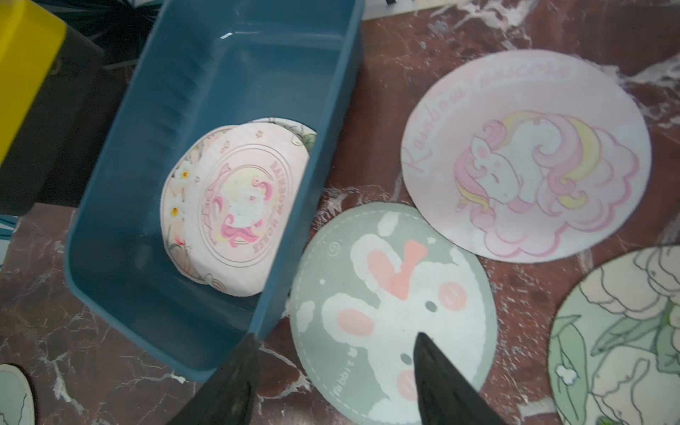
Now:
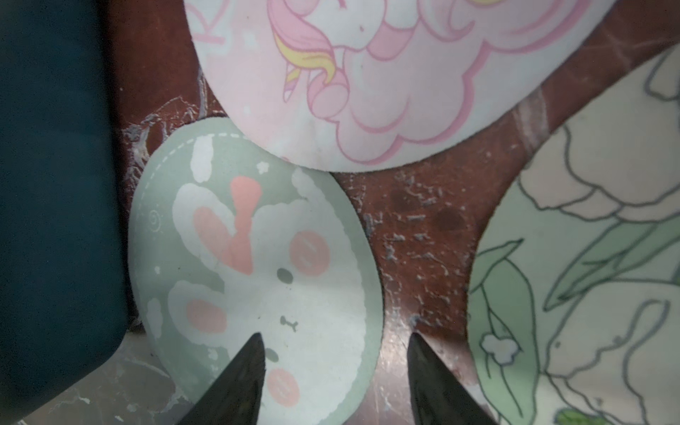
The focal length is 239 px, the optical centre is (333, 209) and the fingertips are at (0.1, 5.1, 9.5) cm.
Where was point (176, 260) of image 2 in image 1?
[343, 278]
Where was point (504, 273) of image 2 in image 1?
[570, 331]
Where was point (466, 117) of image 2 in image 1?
[555, 250]
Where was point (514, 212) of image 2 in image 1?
[576, 301]
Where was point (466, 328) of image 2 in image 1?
[547, 359]
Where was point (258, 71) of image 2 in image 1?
[442, 192]
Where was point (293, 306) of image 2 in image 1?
[433, 327]
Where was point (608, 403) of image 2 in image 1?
[624, 415]
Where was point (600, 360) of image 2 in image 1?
[619, 388]
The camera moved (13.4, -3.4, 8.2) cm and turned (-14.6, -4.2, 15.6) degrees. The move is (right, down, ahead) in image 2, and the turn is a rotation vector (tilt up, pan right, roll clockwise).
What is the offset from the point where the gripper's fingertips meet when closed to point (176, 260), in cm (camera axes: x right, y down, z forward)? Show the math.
In image 1: (343, 278)
Lens distortion: small
With the camera's turn undone = (343, 278) rotated by (14.6, 4.2, -15.6) degrees = (369, 209)
Disparity in x = 369 - 176 = 193 px
Pixels from centre = 369 - 333 = 36 px
Depth = (focal length * move right - pixels from centre * move ahead) / disparity = (239 * 13.4 - 36 * 8.2) / 193 = (3202.6 - 295.2) / 193 = 2907.4 / 193 = 15.1 cm
Right of the camera ≈ -10.0 cm
Down from the camera ≈ 3.0 cm
From the fingertips = (right, down, depth) - fingertips = (-10.0, 3.0, 15.1) - (0.1, 5.1, 9.5) = (-10.1, -2.1, 5.6) cm
Would closing now pinch that exact spot? no
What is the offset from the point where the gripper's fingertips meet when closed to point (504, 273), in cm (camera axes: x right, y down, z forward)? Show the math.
In image 1: (570, 331)
Lens distortion: small
With the camera's turn undone = (570, 331) rotated by (14.6, 4.2, -15.6) degrees = (608, 200)
Disparity in x = 608 - 504 = 104 px
Pixels from centre = 608 - 333 = 275 px
Depth = (focal length * move right - pixels from centre * move ahead) / disparity = (239 * 13.4 - 275 * 8.2) / 104 = (3202.6 - 2255) / 104 = 947.6 / 104 = 9.1 cm
Right of the camera = (x - centre x) * depth / focal length = (504 - 333) * 9.1 / 239 = 6.5 cm
Down from the camera = (y - centre y) * depth / focal length = (273 - 209) * 9.1 / 239 = 2.4 cm
From the fingertips = (right, down, depth) - fingertips = (6.5, 2.4, 9.1) - (0.1, 5.1, 9.5) = (6.4, -2.7, -0.4) cm
Would closing now pinch that exact spot? no
